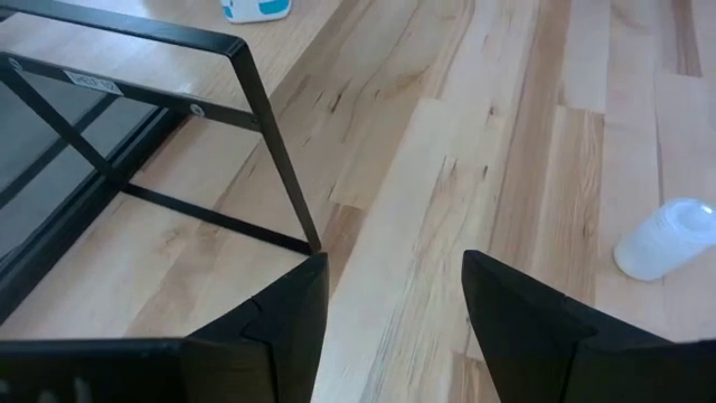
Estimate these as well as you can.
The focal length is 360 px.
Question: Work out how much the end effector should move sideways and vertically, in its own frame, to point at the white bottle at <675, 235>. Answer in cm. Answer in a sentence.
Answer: Move 17.9 cm to the right and 3.5 cm down.

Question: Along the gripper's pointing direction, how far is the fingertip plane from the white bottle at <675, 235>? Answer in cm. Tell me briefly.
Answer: Around 10.1 cm forward.

